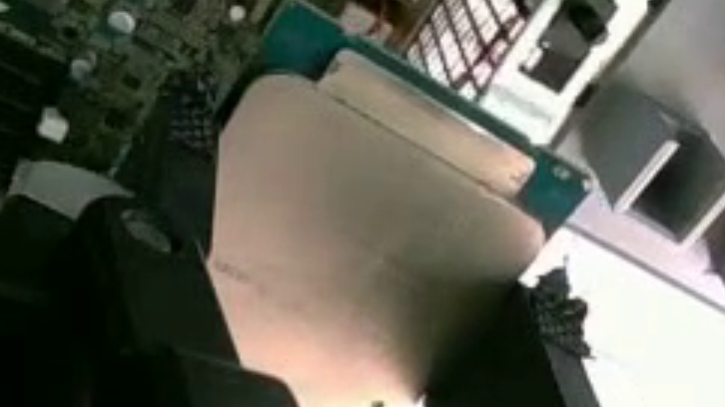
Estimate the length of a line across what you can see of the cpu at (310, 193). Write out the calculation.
Actual span: about 4.0 cm
Edge pixels: (225, 123), (469, 325)
Span in pixels = sqrt((469 - 225)^2 + (325 - 123)^2) = 317 px
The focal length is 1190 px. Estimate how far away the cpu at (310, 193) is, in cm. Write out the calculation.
Distance = focal length * actual span / span in pixels = 1190 * 4.0 / 317 = 15.0 cm
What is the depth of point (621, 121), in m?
0.392
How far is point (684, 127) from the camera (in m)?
0.391
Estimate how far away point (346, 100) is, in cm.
13.8
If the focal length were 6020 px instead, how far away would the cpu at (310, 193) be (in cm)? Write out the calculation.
Distance = focal length * actual span / span in pixels = 6020 * 4.0 / 317 = 76.0 cm
